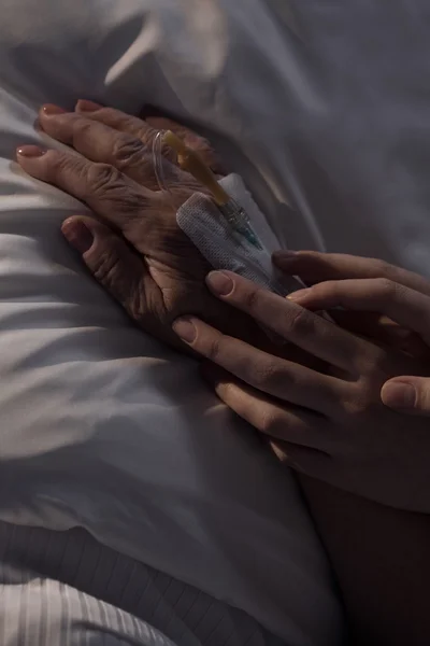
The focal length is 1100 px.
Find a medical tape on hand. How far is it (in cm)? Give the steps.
Position in the image: (231, 242)
Edges: (191, 196), (290, 292)
Span in pixels = sqrt((290 - 191)**2 + (292 - 196)**2) = 138 px
Actual span ~ 7.3 cm
Distance = focal length * actual span / span in pixels = 1100 * 7.3 / 138 = 58.2 cm
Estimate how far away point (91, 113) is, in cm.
61.2
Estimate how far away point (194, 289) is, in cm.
57.9
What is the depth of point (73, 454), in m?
0.533
